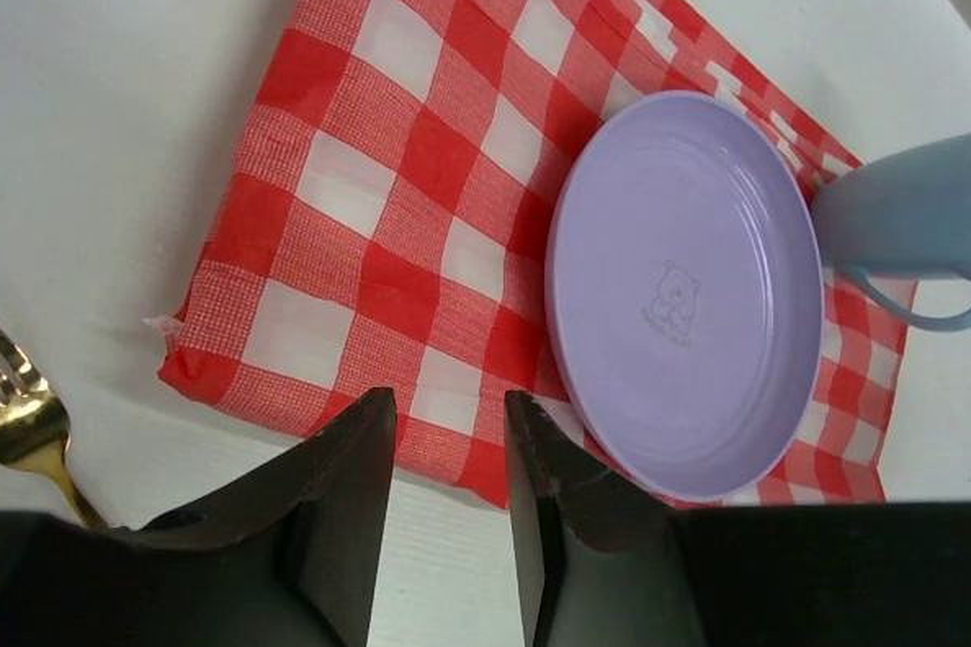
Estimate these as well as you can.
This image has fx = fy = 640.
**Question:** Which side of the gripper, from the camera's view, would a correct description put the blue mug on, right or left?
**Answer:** right

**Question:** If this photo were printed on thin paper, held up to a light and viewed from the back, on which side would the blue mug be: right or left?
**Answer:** left

